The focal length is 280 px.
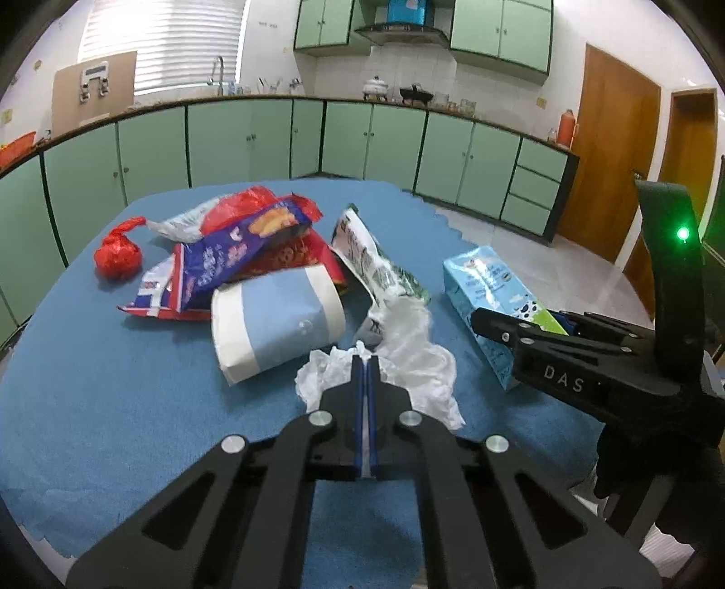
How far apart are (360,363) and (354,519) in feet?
0.255

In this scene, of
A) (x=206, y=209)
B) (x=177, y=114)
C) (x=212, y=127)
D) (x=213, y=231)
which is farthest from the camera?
(x=212, y=127)

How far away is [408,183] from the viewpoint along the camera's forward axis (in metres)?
2.170

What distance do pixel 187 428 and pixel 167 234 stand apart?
235 mm

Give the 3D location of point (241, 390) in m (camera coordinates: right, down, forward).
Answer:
(-0.073, 0.055, 0.147)

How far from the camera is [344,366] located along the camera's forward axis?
0.125 meters

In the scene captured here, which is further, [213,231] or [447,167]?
[447,167]

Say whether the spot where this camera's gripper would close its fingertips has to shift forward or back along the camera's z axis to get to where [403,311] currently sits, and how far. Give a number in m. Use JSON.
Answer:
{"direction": "forward", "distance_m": 0.030}

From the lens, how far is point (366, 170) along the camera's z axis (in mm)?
2274

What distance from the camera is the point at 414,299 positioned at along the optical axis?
0.164 metres

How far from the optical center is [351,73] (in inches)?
88.37

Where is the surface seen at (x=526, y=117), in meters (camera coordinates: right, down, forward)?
(1.465, -1.643, 1.812)

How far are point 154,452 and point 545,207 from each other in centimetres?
233.9

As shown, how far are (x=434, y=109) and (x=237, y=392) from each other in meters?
2.289

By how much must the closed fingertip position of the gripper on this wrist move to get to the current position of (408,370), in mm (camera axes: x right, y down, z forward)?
(21, 1, 3)

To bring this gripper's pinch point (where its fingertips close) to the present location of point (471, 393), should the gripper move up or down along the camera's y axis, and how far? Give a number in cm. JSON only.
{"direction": "down", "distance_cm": 2.7}

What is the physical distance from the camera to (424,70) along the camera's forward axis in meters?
1.963

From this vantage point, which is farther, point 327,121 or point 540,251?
point 327,121

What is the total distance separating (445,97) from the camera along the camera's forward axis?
5.685 ft

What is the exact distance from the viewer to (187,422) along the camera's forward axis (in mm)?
123

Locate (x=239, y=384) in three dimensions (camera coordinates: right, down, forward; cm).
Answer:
(-7.5, 5.2, 14.9)

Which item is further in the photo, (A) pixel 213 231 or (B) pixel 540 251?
(B) pixel 540 251

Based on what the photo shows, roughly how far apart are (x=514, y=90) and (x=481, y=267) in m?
2.701

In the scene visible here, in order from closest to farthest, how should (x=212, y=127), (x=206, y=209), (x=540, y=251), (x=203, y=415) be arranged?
(x=203, y=415) → (x=206, y=209) → (x=212, y=127) → (x=540, y=251)

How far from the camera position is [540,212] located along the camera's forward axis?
1.769 m

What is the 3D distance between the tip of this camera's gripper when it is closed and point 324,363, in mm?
20

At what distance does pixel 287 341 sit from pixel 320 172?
266.5 cm
